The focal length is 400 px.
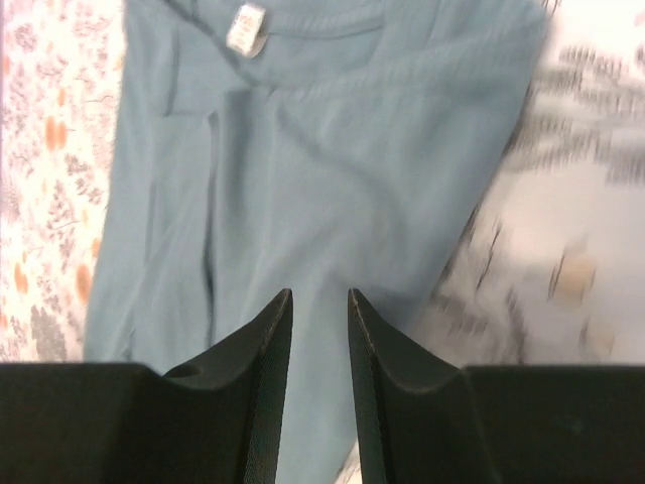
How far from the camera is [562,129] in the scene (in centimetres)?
11.6

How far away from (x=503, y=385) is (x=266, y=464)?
70mm

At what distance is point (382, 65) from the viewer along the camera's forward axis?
155 mm

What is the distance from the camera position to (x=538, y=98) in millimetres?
119

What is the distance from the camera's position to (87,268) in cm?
38.3

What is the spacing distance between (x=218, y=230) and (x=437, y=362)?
0.541 ft

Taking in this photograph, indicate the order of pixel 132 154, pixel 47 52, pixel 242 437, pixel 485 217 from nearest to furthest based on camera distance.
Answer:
pixel 242 437 < pixel 485 217 < pixel 132 154 < pixel 47 52

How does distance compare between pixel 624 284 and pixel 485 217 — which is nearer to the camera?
pixel 624 284

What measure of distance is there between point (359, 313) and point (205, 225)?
149 millimetres

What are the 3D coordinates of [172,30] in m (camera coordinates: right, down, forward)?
(-0.098, -0.141, 0.256)

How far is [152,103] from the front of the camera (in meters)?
0.279

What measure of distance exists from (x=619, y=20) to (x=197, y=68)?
21.1cm

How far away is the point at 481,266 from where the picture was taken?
0.439ft

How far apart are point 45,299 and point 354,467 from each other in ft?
1.576

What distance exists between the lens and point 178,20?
0.820ft

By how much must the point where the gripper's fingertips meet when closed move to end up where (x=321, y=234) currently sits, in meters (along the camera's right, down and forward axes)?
(0.001, -0.024, 0.027)

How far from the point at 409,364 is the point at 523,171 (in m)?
0.080

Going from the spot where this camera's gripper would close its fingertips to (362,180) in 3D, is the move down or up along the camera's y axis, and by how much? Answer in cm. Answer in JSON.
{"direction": "up", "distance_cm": 4.6}

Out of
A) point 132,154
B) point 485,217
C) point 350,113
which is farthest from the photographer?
point 132,154

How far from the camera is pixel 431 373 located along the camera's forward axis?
7.2 centimetres

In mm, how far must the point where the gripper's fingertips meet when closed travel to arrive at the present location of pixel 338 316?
27

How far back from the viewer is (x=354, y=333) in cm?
12.4

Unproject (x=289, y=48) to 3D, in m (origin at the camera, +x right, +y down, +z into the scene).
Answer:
(-0.016, -0.094, 0.187)

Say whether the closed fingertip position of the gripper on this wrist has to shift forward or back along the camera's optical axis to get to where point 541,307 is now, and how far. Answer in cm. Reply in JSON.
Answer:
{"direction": "back", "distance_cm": 2.7}

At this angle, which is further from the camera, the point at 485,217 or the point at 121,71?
the point at 121,71

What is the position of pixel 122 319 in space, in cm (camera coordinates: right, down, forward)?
(-16.1, 5.8, 31.5)
